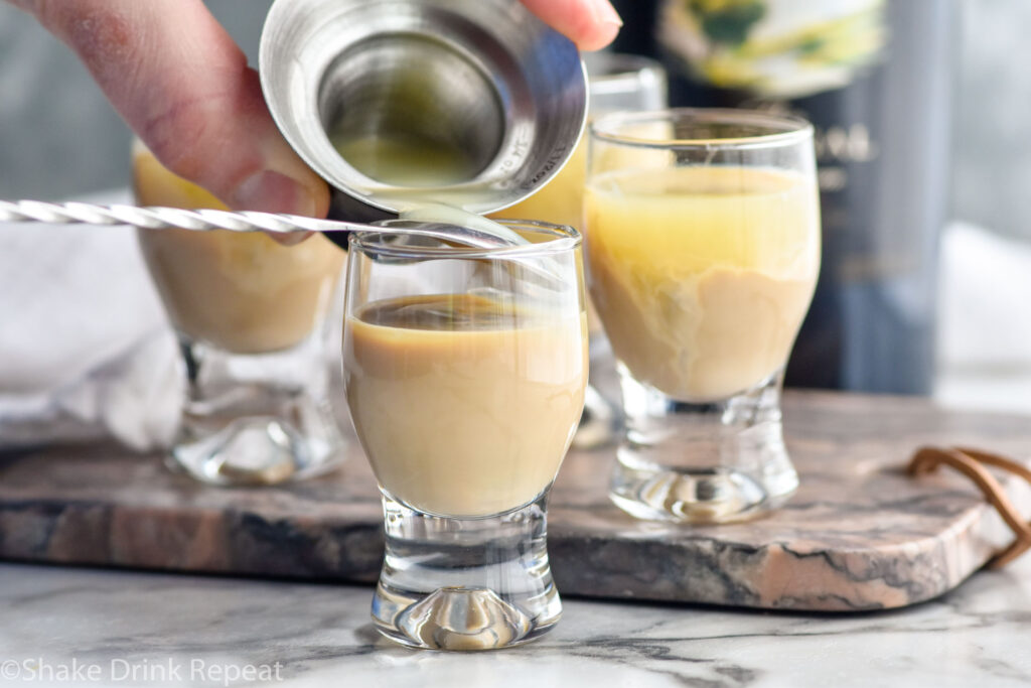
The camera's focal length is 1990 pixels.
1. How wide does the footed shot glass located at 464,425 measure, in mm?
About 42 mm
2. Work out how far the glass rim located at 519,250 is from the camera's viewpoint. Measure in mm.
About 372 mm
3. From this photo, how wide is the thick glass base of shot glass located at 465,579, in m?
About 0.034 m
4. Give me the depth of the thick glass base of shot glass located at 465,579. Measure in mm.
About 389 mm
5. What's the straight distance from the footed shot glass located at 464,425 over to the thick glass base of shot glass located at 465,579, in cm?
About 3.3 cm
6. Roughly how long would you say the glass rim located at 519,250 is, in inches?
About 1.8 in
